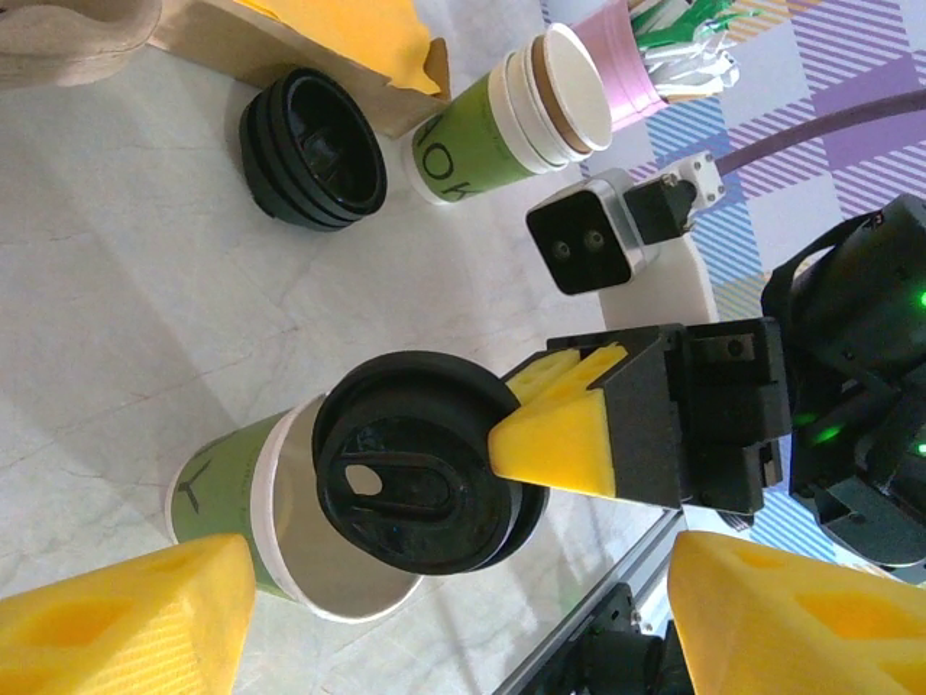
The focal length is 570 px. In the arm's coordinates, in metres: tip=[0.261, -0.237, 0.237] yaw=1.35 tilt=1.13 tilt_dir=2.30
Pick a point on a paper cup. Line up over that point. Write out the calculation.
Paper cup: at (246, 484)
Spot straight below the gripper: (31, 571)
Error right in the picture ≈ 0.032 m
Error up in the picture ≈ 0.028 m
Picture right, in the arm's axes = (cos(yaw), sin(yaw)) = (cos(1.35), sin(1.35)) = (0.219, 0.976)
Picture up, in the arm's axes = (-sin(yaw), cos(yaw)) = (-0.976, 0.219)
Move = error right × picture right + error up × picture up = 0.032 × (0.219, 0.976) + 0.028 × (-0.976, 0.219) = (-0.020, 0.037) m
Target = tip + move = (0.261, -0.237) + (-0.020, 0.037) = (0.241, -0.200) m
Length of the move = √((-0.020)² + 0.037²) = 0.042 m
Lined up before the move (within 0.02 m)? 0.042 ≥ 0.02, so no
